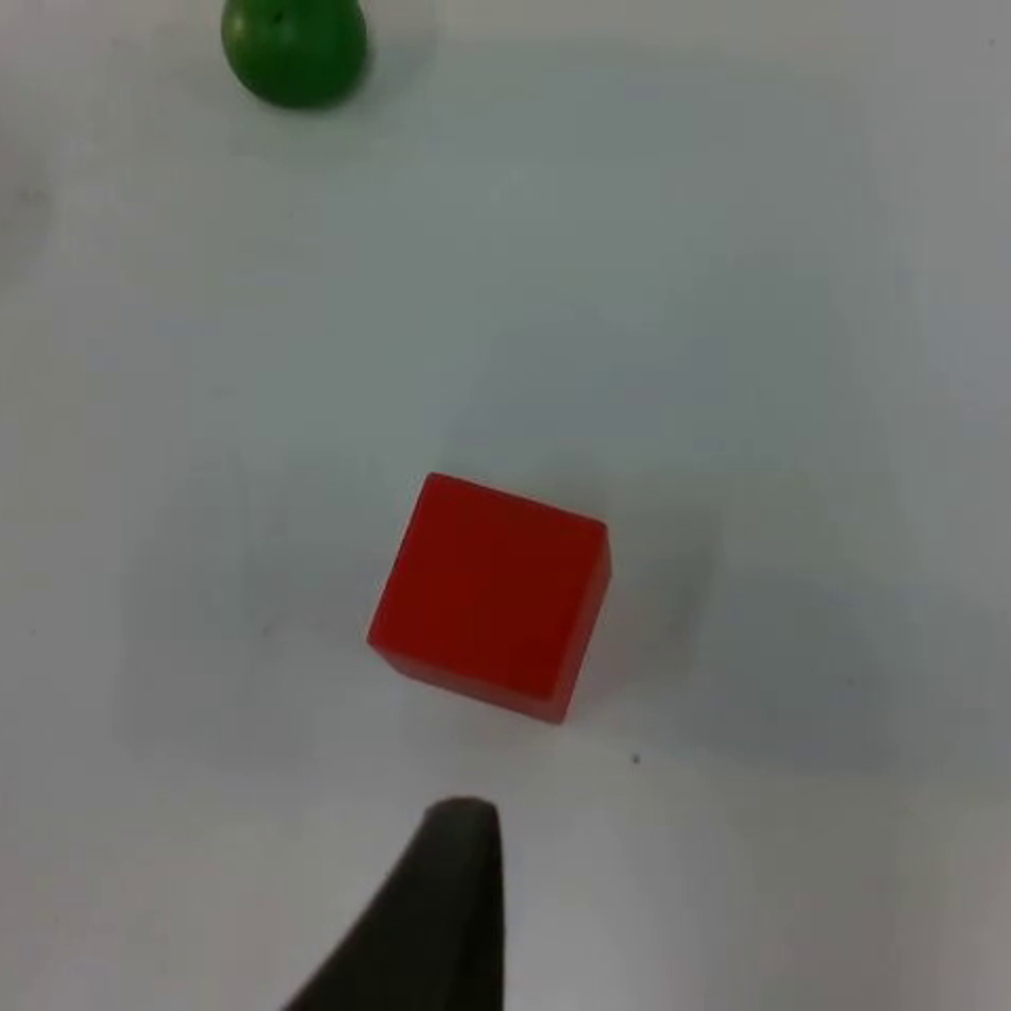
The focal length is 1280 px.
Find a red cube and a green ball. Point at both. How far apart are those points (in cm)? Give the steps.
Red cube: pixel (496, 590), depth ≈ 32.4 cm
Green ball: pixel (293, 51), depth ≈ 40.2 cm
Difference across the image ≈ 17.8 cm
Depth difference = 40.2 - 32.4 = 7.8 cm
Straight-line distance = sqrt(difference across the image^2 + depth difference^2) = sqrt(17.8^2 + 7.8^2) = 19.4 cm
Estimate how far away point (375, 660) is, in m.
0.37
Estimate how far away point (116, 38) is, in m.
0.44
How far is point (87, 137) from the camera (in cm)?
42.9
